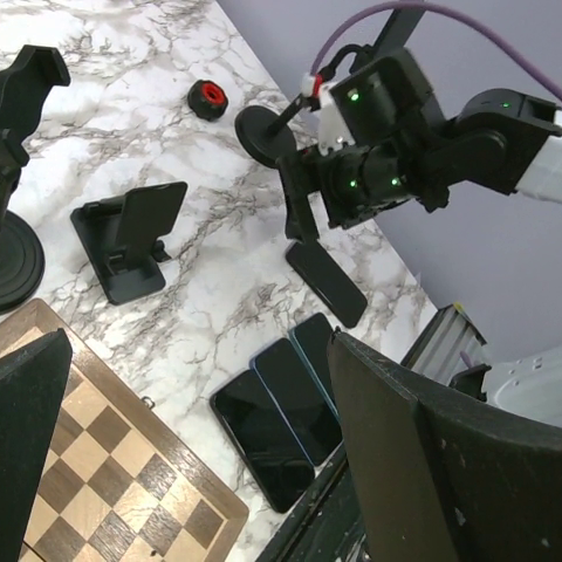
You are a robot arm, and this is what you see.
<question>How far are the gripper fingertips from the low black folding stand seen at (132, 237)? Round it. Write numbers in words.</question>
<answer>thirty-one centimetres</answer>
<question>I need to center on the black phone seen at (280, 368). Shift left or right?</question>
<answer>right</answer>
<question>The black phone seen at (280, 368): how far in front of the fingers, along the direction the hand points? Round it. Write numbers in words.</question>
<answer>twenty centimetres</answer>
